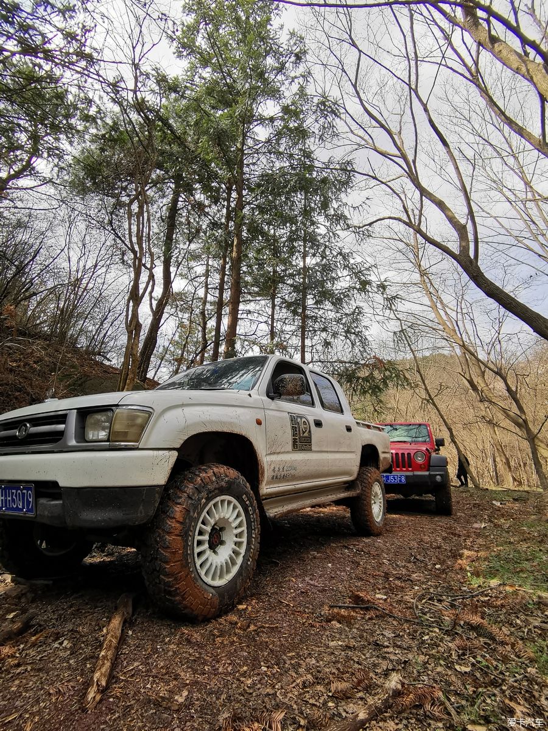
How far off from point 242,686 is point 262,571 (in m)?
1.56

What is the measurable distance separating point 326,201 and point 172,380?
25.9 ft

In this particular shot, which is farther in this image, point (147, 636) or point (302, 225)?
point (302, 225)

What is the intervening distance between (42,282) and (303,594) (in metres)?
9.73

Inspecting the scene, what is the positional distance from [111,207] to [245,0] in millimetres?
5806

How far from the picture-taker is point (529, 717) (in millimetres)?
1588

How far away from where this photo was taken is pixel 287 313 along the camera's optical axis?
11.2m

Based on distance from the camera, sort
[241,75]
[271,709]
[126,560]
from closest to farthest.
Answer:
1. [271,709]
2. [126,560]
3. [241,75]

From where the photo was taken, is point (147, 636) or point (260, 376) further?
point (260, 376)

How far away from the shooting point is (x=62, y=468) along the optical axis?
2174 mm

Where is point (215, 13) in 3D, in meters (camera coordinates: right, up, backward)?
(-1.36, 8.25, -9.38)

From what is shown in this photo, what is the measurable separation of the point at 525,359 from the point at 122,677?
43.1 ft

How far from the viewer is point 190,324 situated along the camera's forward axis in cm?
1395

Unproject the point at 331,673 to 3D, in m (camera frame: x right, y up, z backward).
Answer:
(0.27, -1.43, -1.85)

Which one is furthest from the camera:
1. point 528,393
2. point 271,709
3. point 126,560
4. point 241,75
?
point 528,393

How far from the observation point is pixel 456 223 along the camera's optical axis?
758cm

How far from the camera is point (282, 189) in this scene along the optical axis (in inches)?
386

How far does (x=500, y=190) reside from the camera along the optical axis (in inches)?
402

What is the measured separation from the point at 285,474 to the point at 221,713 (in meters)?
1.89

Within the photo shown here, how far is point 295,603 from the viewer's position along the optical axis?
264cm

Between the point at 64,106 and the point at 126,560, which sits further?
the point at 64,106

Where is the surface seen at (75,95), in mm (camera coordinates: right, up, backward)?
(-3207, 4346, -6453)

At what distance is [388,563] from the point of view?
3.68 metres
